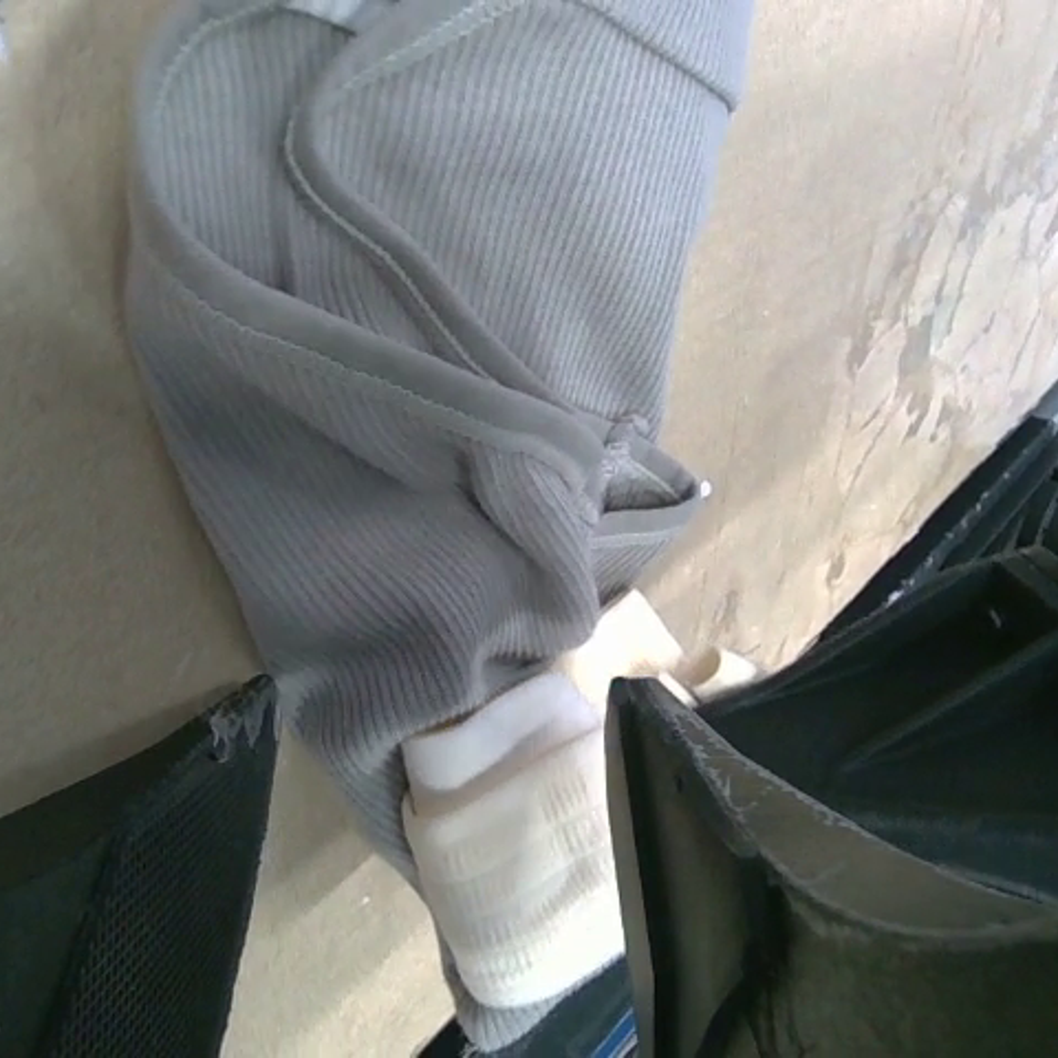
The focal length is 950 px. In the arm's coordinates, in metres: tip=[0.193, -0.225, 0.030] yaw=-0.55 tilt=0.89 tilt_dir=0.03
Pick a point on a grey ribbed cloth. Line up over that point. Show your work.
Grey ribbed cloth: pixel (424, 164)
Going straight down, the gripper lands at: (455, 694)
Offset right in the picture ≈ 0.008 m (measured in the arm's xy plane; from this camera angle, the point appears left of the landing spot)
Offset up in the picture ≈ 0.077 m
Picture right, in the arm's axes = (cos(yaw), sin(yaw)) = (cos(-0.55), sin(-0.55)) = (0.853, -0.523)
Picture up, in the arm's axes = (-sin(yaw), cos(yaw)) = (0.523, 0.853)
Move = offset right * picture right + offset up * picture up = 0.008 * (0.853, -0.523) + 0.077 * (0.523, 0.853) = (0.047, 0.061) m
Target = tip + move = (0.193, -0.225) + (0.047, 0.061) = (0.240, -0.164) m
Distance to move = sqrt(0.047^2 + 0.061^2) = 0.077 m
Already lined up (within 0.02 m)? 0.077 >= 0.02, so no
